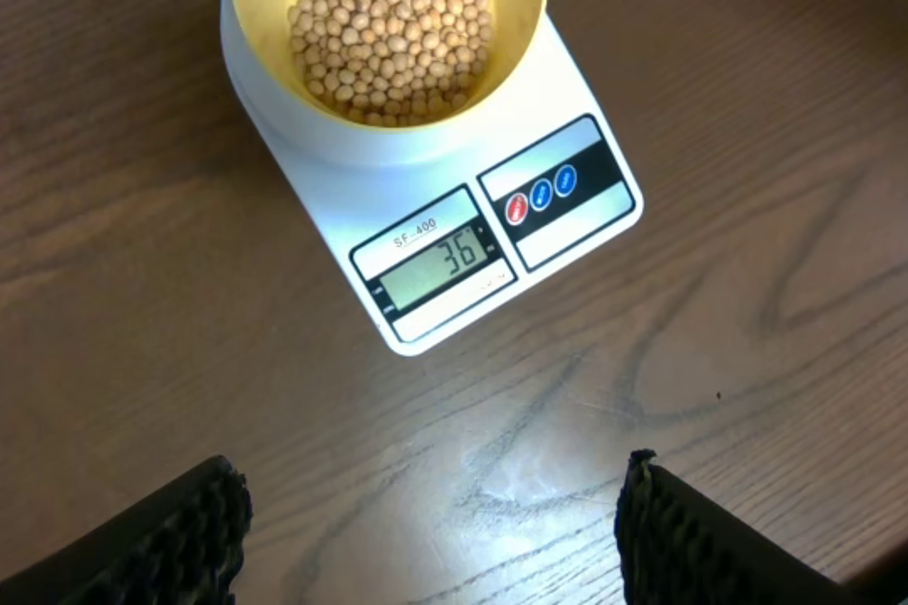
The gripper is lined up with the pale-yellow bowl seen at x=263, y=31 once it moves 6.7 cm left and 7.4 cm up.
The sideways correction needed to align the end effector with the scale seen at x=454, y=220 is 0.9 cm right.
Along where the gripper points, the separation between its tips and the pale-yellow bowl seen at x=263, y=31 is 16.4 cm.
